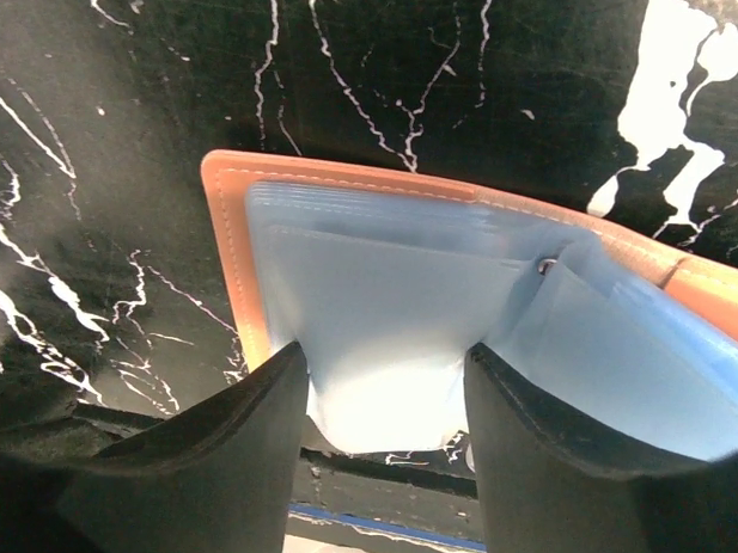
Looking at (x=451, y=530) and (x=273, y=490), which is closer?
(x=273, y=490)

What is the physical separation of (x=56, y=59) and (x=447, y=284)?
0.10 m

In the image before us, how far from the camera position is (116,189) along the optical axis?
0.443 ft

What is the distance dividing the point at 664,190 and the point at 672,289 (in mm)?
20

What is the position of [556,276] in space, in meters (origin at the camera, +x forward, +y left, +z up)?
(0.110, -0.040, 0.000)

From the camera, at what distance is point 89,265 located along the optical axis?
0.16 m

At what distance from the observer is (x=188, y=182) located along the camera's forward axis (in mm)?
127

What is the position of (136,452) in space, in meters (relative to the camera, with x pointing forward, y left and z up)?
(0.073, 0.032, -0.024)

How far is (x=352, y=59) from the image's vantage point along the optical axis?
0.09 m

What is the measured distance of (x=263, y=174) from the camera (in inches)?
4.37

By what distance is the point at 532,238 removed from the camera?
0.351 feet

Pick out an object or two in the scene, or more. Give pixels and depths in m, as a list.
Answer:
- pale blue card (398,280): 0.121 m

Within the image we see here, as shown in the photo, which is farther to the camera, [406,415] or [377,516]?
[377,516]

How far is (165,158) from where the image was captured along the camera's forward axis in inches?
4.85

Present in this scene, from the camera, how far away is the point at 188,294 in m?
0.16

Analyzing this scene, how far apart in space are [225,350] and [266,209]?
8.7cm

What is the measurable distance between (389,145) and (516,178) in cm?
2.7

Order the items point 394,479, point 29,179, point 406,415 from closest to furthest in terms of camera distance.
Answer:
point 29,179
point 406,415
point 394,479
